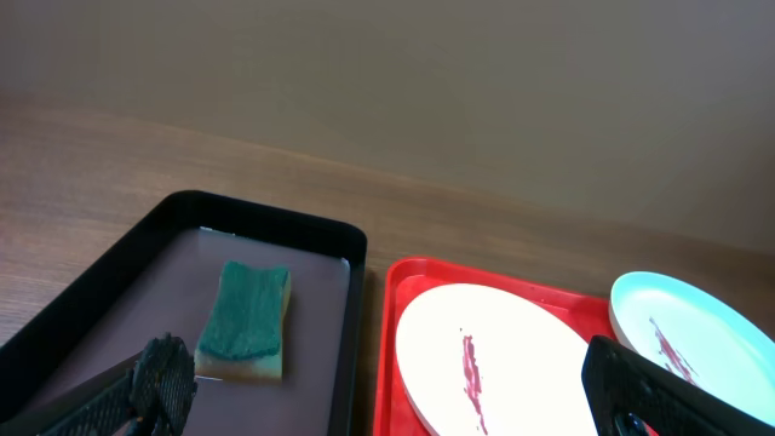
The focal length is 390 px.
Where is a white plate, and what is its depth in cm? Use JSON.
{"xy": [528, 353], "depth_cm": 34.7}
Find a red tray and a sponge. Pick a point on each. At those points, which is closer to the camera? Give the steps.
Red tray: pixel (418, 274), depth ~ 40.4 cm
Sponge: pixel (237, 355), depth ~ 24.6 cm
Compare the depths: 24.6 < 40.4
Answer: sponge
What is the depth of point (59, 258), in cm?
30.8
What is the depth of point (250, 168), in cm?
51.1
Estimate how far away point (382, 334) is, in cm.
30.9
